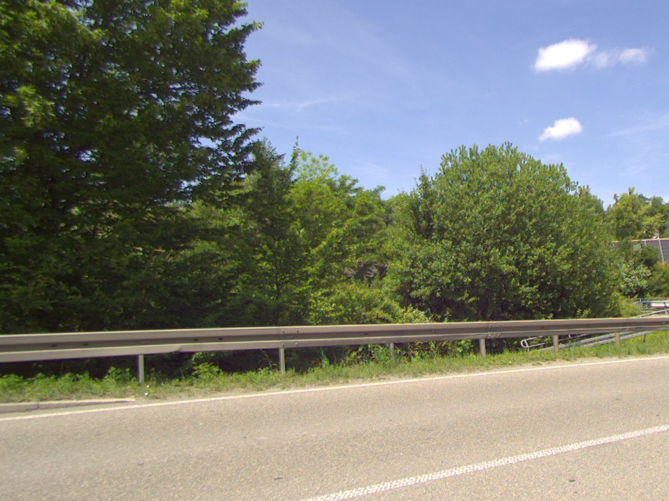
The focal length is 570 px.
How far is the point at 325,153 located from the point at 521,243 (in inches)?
795

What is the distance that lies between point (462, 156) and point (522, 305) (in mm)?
6331

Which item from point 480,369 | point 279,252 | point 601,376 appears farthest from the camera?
point 279,252

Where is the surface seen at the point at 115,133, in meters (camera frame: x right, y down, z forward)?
(-3.57, -1.85, 10.01)

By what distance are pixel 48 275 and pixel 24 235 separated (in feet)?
2.73

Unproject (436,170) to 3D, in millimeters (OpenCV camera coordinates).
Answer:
(4411, -3274, 23990)

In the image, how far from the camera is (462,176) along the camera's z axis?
74.5 feet

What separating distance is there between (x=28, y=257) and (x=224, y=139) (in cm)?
419

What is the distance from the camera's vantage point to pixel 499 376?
27.6 ft

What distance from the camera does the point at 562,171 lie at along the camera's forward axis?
76.3 feet

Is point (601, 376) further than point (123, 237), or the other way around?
point (123, 237)

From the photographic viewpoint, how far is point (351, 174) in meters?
34.4

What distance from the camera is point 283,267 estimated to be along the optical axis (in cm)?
1236

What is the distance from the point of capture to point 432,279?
20150 mm

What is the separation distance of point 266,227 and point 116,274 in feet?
10.3

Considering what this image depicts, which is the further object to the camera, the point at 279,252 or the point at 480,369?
the point at 279,252

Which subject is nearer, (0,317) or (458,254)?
(0,317)

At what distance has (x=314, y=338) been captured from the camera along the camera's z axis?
880cm

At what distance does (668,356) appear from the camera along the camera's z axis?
411 inches

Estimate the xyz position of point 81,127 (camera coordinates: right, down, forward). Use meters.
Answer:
(-4.25, -2.01, 10.40)

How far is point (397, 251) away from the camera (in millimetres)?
22440

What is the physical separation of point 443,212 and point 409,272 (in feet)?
10.1

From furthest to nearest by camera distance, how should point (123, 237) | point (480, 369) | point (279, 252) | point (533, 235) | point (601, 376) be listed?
point (533, 235) → point (279, 252) → point (123, 237) → point (480, 369) → point (601, 376)
